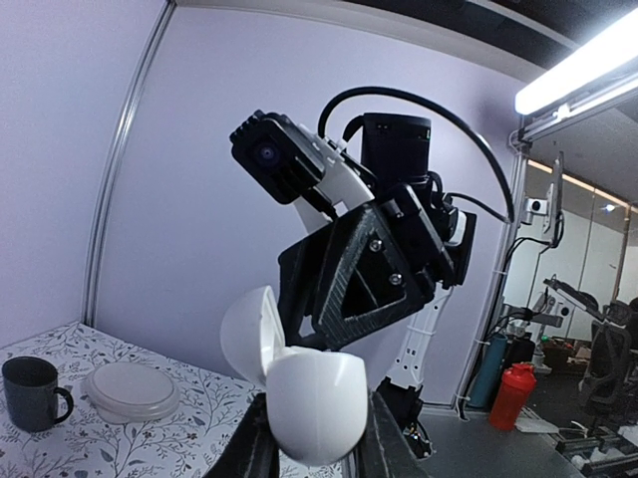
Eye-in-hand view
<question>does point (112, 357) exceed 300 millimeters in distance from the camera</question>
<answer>Yes.</answer>
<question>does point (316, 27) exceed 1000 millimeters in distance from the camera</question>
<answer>No.</answer>
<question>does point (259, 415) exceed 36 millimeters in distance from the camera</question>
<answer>Yes.</answer>
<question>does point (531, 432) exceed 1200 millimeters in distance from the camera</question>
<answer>No.</answer>
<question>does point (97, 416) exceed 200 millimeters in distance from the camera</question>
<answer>Yes.</answer>
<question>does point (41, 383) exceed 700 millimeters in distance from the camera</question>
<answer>No.</answer>
